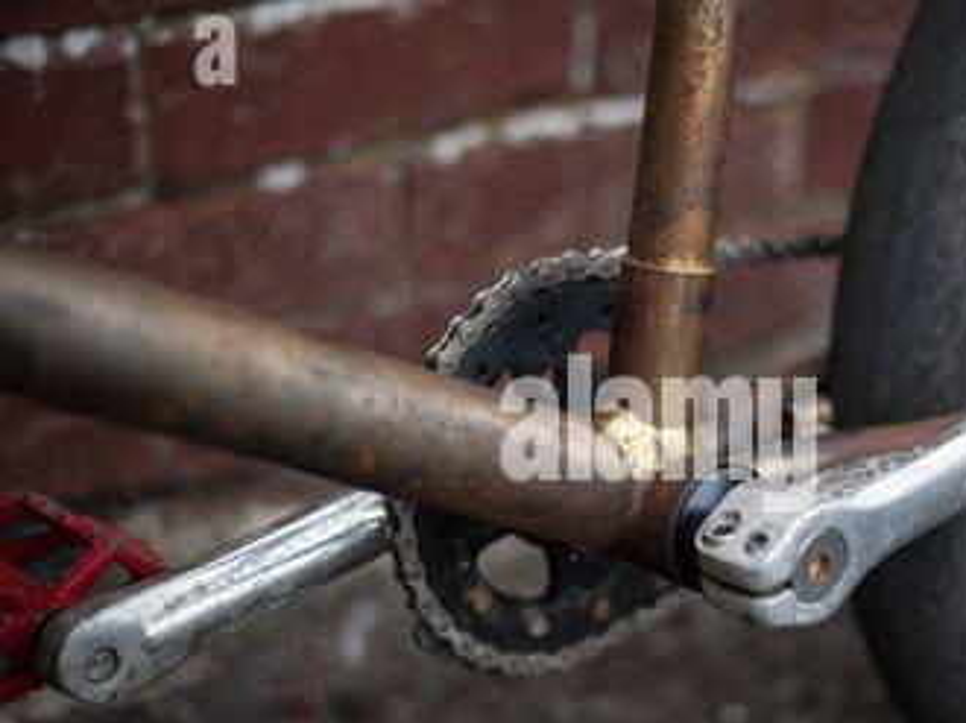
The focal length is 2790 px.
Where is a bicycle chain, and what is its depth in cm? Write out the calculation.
Position in the image: (449, 364)
Edges: (437, 651), (624, 253)
Size in pixels = sqrt((624 - 437)^2 + (651 - 253)^2) = 440 px
True size: about 16.3 cm
Depth = focal length * true size / size in pixels = 2790 * 16.3 / 440 = 103.4 cm
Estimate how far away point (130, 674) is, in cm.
99.4
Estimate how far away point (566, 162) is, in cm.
141.8
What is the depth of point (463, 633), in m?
1.059
